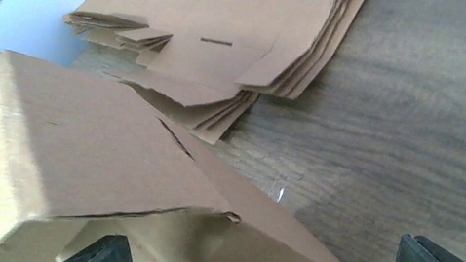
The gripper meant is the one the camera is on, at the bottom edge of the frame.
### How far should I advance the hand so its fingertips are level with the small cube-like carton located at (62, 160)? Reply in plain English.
About 8mm along the axis.

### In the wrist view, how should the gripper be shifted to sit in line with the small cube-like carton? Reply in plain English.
I'd say 50mm to the left and 23mm up.

